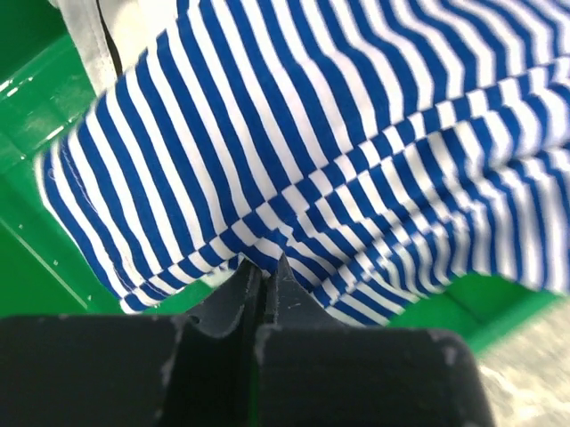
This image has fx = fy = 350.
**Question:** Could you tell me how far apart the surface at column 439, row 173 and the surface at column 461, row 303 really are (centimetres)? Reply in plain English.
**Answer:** I get 8.0 centimeters.

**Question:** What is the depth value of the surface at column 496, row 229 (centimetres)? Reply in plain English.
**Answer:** I'd say 14.6 centimeters.

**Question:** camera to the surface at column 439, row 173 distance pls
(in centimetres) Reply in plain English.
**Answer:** The camera is 13.6 centimeters from the surface at column 439, row 173.

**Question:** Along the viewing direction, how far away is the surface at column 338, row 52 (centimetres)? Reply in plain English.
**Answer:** Roughly 12.1 centimeters.

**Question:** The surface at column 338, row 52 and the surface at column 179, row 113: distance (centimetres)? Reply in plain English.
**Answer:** They're about 6.0 centimeters apart.

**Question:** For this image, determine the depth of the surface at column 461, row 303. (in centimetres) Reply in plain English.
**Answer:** Its depth is about 17.7 centimeters.

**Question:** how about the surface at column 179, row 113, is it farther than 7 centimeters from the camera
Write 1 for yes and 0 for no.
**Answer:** 1

